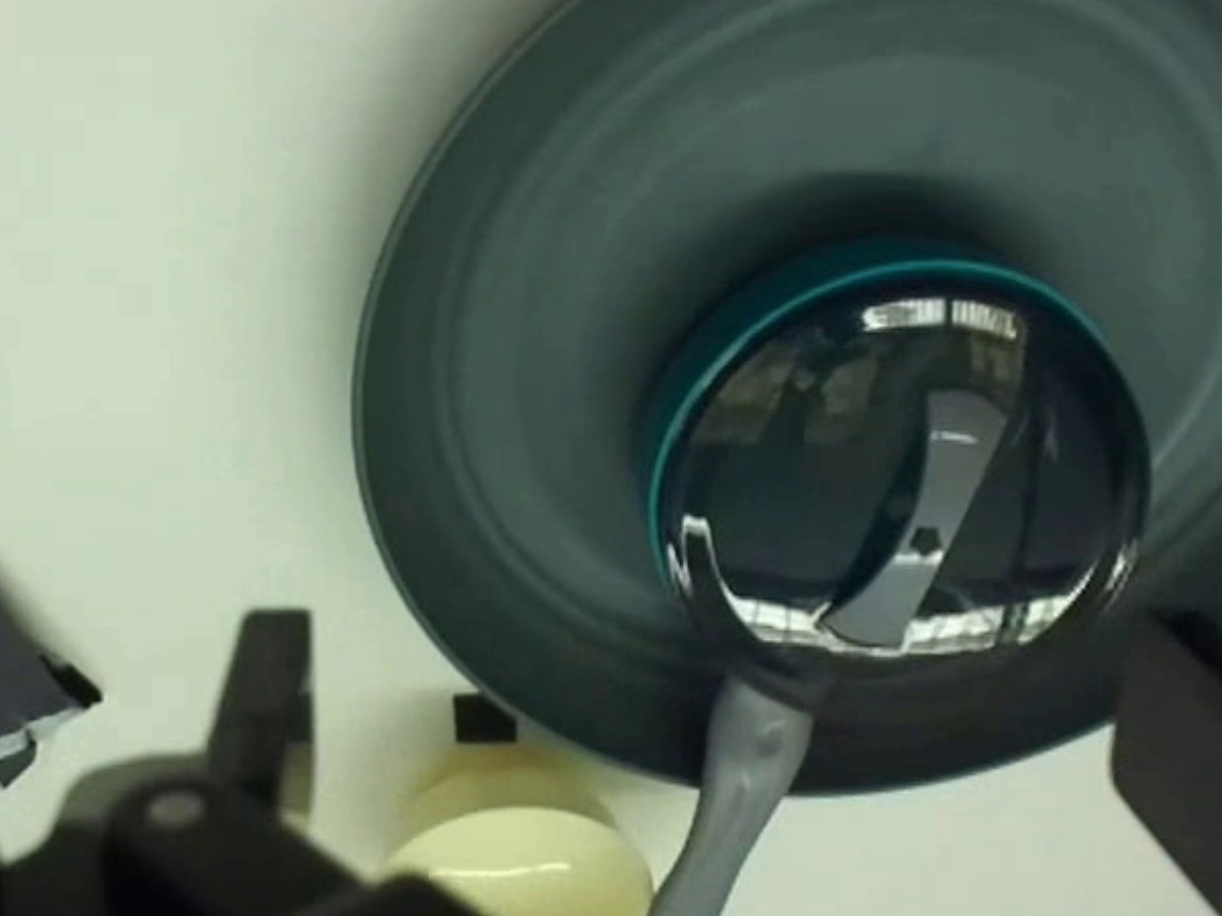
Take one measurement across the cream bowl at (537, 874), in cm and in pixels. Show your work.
Actual size ≈ 7.4 cm
Edges: (420, 788), (646, 911)
Size in pixels = √((646 − 420)² + (911 − 788)²) = 257 px
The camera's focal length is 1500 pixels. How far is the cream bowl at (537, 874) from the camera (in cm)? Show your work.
Distance from the camera = focal length × actual size / size in pixels = 1500 × 7.4 / 257 = 43.2 cm
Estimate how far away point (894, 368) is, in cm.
32.7
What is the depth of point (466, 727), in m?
0.436
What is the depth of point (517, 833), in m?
0.417
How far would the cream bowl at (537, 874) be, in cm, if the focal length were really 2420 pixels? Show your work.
Distance from the camera = focal length × actual size / size in pixels = 2420 × 7.4 / 257 = 69.7 cm
